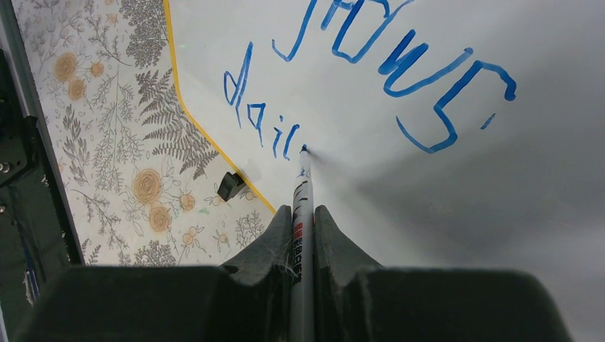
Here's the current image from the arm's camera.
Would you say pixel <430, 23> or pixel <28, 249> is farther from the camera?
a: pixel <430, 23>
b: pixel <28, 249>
b
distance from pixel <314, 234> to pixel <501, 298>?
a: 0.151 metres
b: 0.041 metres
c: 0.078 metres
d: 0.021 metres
c
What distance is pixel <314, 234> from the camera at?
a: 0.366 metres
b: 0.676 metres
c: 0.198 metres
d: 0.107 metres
d
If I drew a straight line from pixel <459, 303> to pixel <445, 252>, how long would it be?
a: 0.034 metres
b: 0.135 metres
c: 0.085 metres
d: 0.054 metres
b
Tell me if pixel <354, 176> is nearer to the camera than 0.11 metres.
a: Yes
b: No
b
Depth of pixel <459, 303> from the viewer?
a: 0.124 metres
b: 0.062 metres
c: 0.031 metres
c
